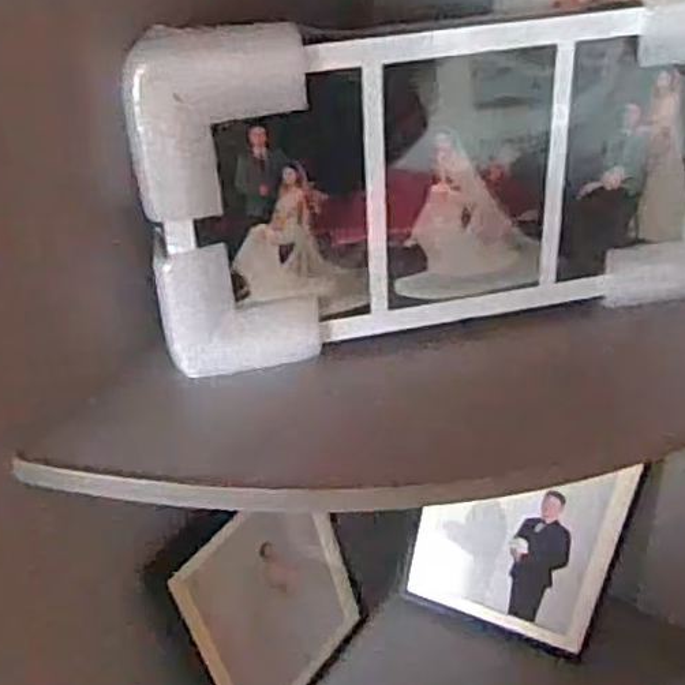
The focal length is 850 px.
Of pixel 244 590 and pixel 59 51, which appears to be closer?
pixel 59 51

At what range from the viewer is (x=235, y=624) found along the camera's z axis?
0.747m

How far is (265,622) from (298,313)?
36.4 cm

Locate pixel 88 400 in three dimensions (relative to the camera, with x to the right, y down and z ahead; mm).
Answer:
(-174, 40, 574)

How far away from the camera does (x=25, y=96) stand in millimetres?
479

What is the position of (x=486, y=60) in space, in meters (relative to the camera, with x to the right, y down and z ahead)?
(0.085, -0.167, 0.522)

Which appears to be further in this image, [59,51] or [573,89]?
[573,89]

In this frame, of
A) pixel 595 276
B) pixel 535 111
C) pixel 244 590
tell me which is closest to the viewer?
pixel 535 111

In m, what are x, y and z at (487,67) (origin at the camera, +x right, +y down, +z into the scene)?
(0.087, -0.164, 0.524)

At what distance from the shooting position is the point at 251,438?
2.008ft

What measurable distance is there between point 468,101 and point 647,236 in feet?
0.553

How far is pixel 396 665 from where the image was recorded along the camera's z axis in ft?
2.881

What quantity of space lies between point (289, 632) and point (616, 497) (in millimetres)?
337

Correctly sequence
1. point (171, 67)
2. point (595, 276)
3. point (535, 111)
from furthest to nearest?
point (595, 276), point (535, 111), point (171, 67)

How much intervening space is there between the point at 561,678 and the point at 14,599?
1.889ft

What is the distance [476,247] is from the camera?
1.875ft

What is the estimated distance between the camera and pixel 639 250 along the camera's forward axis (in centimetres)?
60.4

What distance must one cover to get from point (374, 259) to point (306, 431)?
143mm

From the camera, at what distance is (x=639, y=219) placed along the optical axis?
23.50 inches

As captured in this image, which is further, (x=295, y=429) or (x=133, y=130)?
(x=295, y=429)

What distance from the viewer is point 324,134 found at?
514 mm

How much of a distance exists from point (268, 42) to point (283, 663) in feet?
1.915

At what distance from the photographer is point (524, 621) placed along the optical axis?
0.868m
